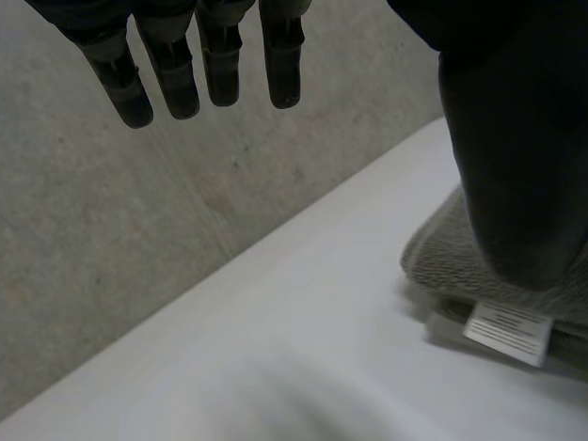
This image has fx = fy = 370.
the surface at (220, 394) distance to camera:
14.5 in
depth of the surface at (52, 296):
22.3 in
distance the surface at (116, 133) to the surface at (220, 394):
17.9 in
distance from camera to the surface at (184, 131):
26.0 in
the surface at (116, 133) depth value:
23.8 in
the surface at (128, 265) depth:
24.4 in
dist the surface at (91, 300) to the surface at (52, 296):
2.2 in
